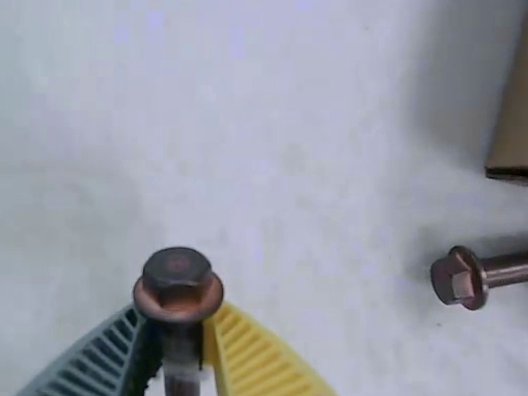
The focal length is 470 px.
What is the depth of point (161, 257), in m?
0.112
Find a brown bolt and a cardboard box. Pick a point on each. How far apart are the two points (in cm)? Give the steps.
Brown bolt: pixel (464, 277), depth ≈ 14.9 cm
Cardboard box: pixel (508, 158), depth ≈ 14.7 cm
Offset in the image plane ≈ 4.0 cm
Depth offset = 14.9 - 14.7 = 0.2 cm
Straight-line distance = √(offset in the image plane² + depth offset²) = √(4.0² + 0.2²) = 4.0 cm
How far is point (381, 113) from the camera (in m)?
0.162
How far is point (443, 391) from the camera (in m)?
0.165
